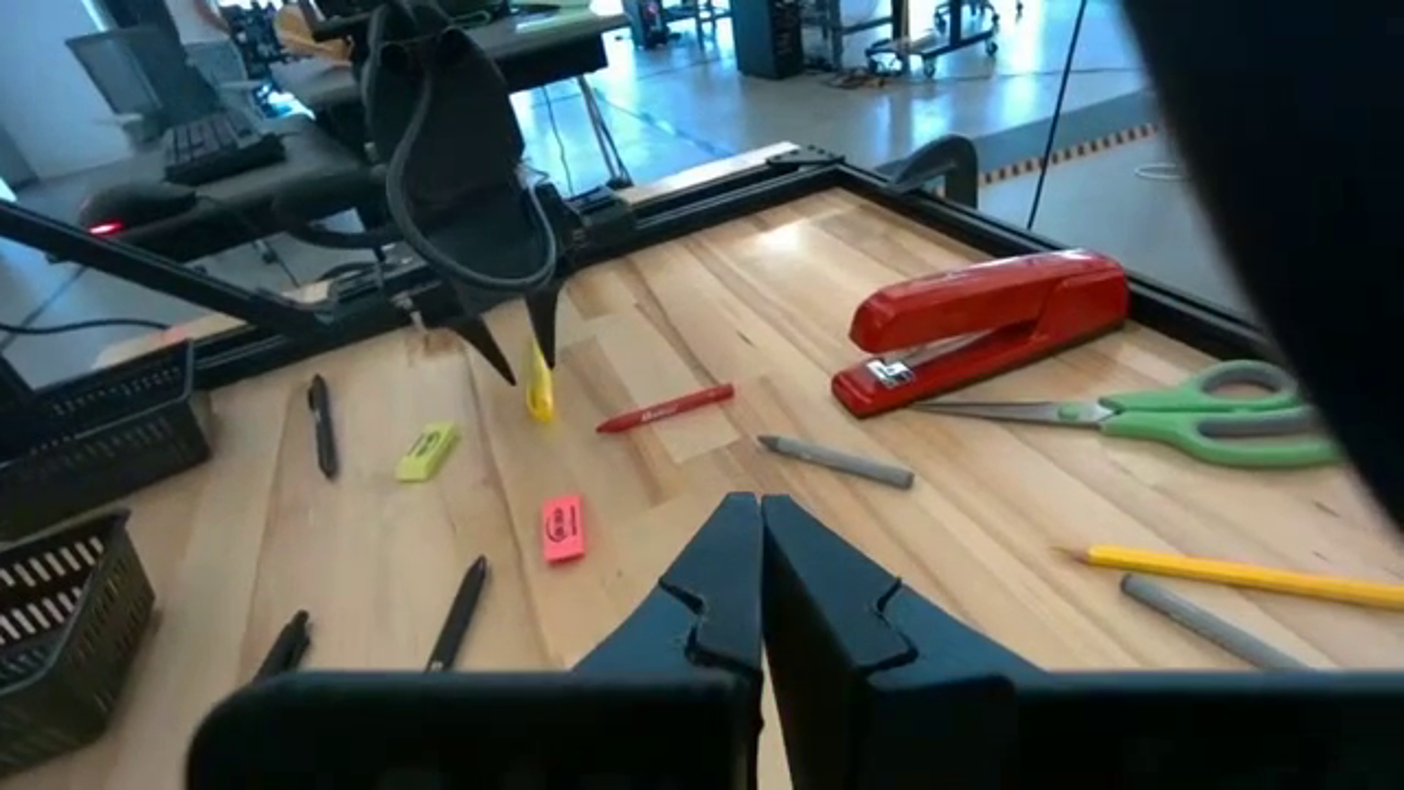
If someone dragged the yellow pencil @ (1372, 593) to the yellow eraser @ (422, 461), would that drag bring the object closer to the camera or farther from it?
farther
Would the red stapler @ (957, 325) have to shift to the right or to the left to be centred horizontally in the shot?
left
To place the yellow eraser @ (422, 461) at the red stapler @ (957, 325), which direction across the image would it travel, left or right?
right
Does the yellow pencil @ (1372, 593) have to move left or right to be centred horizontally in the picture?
left
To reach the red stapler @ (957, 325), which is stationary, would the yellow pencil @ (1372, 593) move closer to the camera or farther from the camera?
farther
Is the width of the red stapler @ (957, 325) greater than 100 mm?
no
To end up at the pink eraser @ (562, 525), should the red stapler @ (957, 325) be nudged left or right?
left
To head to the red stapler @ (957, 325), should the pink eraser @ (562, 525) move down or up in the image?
up
